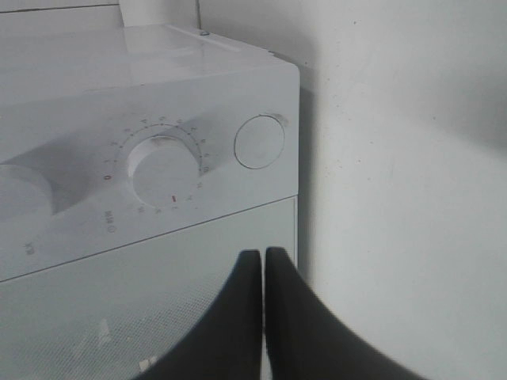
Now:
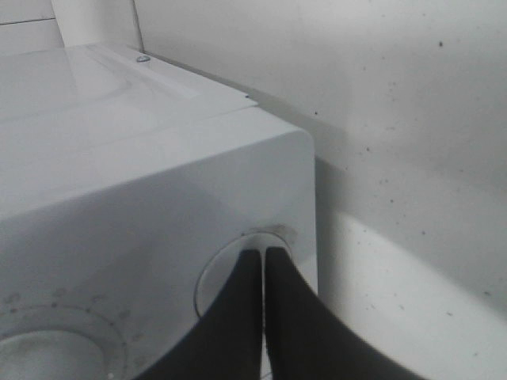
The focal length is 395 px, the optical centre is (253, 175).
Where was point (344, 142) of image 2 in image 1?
[318, 76]
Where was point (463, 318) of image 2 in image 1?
[361, 157]
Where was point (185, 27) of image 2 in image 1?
[234, 14]
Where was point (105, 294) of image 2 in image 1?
[196, 128]
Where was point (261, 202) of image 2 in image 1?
[270, 98]
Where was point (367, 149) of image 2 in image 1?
[327, 78]
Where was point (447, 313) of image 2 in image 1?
[356, 157]
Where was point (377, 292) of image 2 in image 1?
[329, 160]
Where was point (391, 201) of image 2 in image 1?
[336, 105]
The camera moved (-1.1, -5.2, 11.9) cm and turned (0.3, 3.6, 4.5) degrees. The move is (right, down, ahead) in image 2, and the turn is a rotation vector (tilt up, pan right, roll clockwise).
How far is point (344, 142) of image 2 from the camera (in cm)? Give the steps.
Same point in image 1: (318, 76)
Lens distortion: small
Corrected for the turn = (318, 76) rotated by (-0.3, -3.6, -4.5) degrees = (285, 75)
Disparity in y = 75 - 142 = -67 px
Pixels from centre = 75 - 175 = -100 px
Depth = (focal length × move down - pixels from centre × move ahead) / disparity = (395 × (-5.2) - (-100) × 11.9) / (-67) = (-2054 - (-1190)) / (-67) = -864 / (-67) = 12.9 cm
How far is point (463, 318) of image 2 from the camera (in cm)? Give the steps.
Same point in image 1: (361, 157)
Lens distortion: small
Corrected for the turn = (361, 157) rotated by (-0.3, -3.6, -4.5) degrees = (333, 152)
Disparity in y = 152 - 318 = -166 px
Pixels from centre = 152 - 175 = -23 px
Depth = (focal length × move down - pixels from centre × move ahead) / disparity = (395 × (-5.2) - (-23) × 11.9) / (-166) = (-2054 - (-273.7)) / (-166) = -1780.3 / (-166) = 10.7 cm
